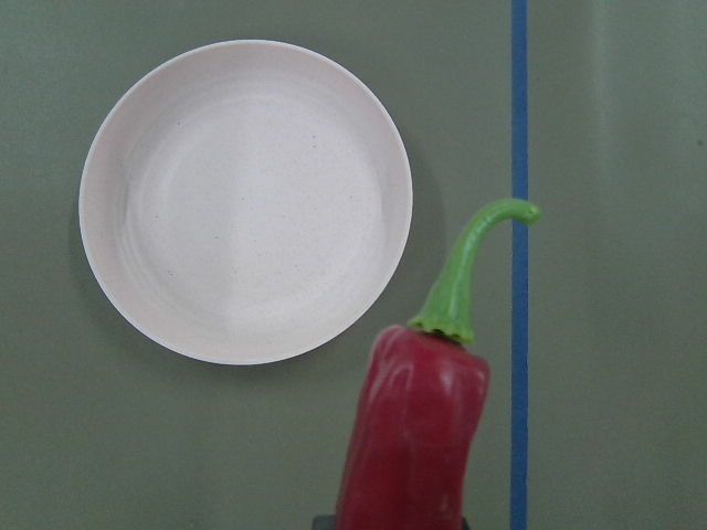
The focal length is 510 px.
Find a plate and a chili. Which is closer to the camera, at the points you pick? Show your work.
Plate: at (244, 200), depth ≈ 33.1 cm
Chili: at (413, 443), depth ≈ 11.9 cm
Depths: 11.9 < 33.1
Answer: chili
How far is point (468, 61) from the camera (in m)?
0.35
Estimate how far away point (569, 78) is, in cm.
34.3
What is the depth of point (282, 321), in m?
0.32
